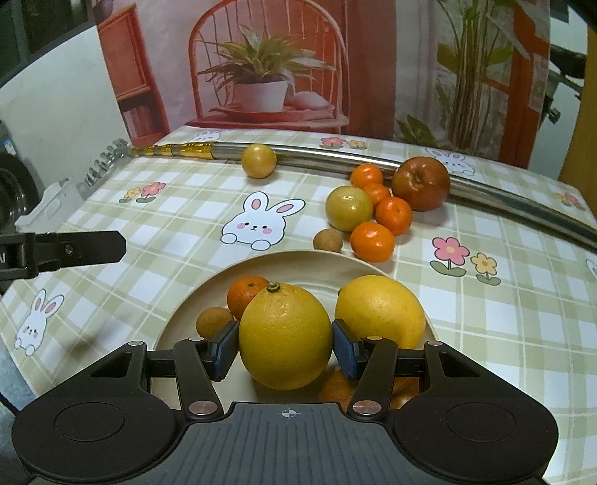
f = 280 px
Input: Which is the more distant of the big yellow lemon-like fruit at x=284, y=330 and the red apple at x=421, y=181?
Output: The red apple
Input: Is the big yellow lemon-like fruit at x=284, y=330's width bigger than 2 cm? Answer yes or no.
Output: Yes
